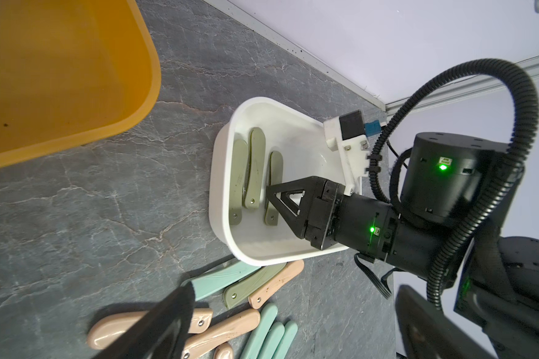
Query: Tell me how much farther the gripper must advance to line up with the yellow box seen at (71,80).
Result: 5 in
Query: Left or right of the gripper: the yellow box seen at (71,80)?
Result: Left
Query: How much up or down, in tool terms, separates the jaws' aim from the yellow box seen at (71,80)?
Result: Up by 3 in
